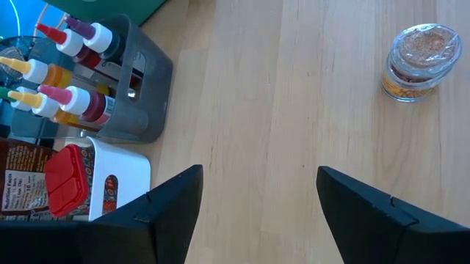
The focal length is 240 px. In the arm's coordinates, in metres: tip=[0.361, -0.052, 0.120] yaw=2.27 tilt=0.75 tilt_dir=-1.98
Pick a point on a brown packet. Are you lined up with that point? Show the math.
Brown packet: pixel (25, 156)
Spot straight below the gripper: (301, 192)
Gap right in the image ≈ -0.273 m
Gap up in the image ≈ 0.039 m
Image right, in the arm's axes = (cos(yaw), sin(yaw)) = (cos(2.27), sin(2.27)) = (-0.644, 0.765)
Image up, in the arm's axes = (-sin(yaw), cos(yaw)) = (-0.765, -0.644)
Move = gap right × image right + gap up × image up = -0.273 × (-0.644, 0.765) + 0.039 × (-0.765, -0.644) = (0.146, -0.234) m
New position = tip + move = (0.361, -0.052) + (0.146, -0.234) = (0.507, -0.286) m
Distance to move = √(0.146² + (-0.234)²) = 0.276 m
Lined up (within 0.02 m)? 0.276 ≥ 0.02, so no
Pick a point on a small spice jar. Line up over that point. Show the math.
Small spice jar: pixel (424, 52)
Spot straight below the gripper: (301, 192)
Gap right in the image ≈ 0.097 m
Gap up in the image ≈ 0.084 m
Image right, in the arm's axes = (cos(yaw), sin(yaw)) = (cos(2.27), sin(2.27)) = (-0.644, 0.765)
Image up, in the arm's axes = (-sin(yaw), cos(yaw)) = (-0.765, -0.644)
Move = gap right × image right + gap up × image up = 0.097 × (-0.644, 0.765) + 0.084 × (-0.765, -0.644) = (-0.127, 0.020) m
New position = tip + move = (0.361, -0.052) + (-0.127, 0.020) = (0.234, -0.032) m
Distance to move = √((-0.127)² + 0.020²) = 0.129 m
Lined up to begin with (within 0.02 m)? 0.129 ≥ 0.02, so no
